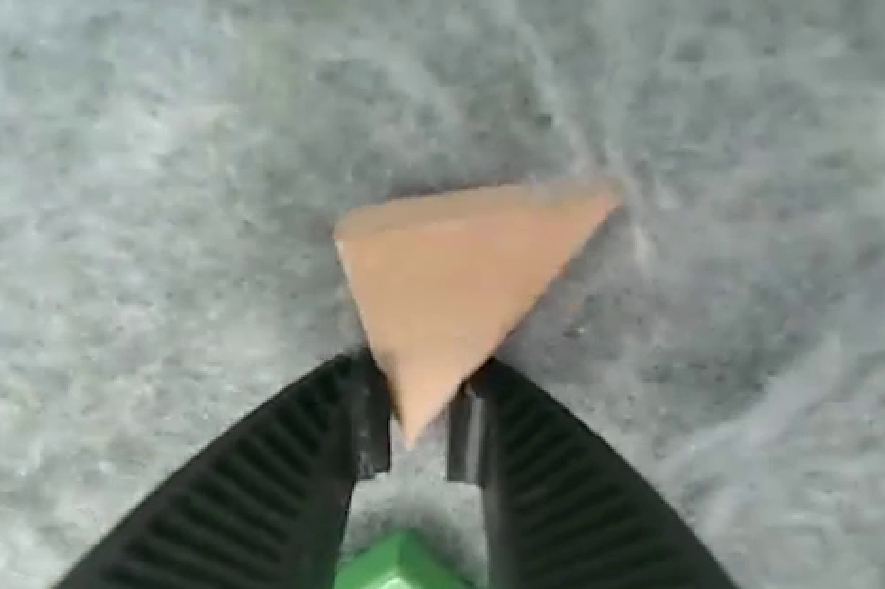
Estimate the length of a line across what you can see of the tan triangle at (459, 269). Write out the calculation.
Physical size ≈ 2.3 cm
Edges: (383, 202), (518, 321)
Apparent size = √((518 − 383)² + (321 − 202)²) = 180 px
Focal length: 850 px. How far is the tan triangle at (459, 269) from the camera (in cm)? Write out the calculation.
Distance from the camera = focal length × physical size ÷ apparent size = 850 × 2.3 ÷ 180 = 10.9 cm
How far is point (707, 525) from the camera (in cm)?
12.5
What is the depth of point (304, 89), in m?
0.10
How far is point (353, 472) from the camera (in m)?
0.11
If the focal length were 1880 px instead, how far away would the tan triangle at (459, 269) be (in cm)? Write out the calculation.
Distance from the camera = focal length × physical size ÷ apparent size = 1880 × 2.3 ÷ 180 = 24.0 cm
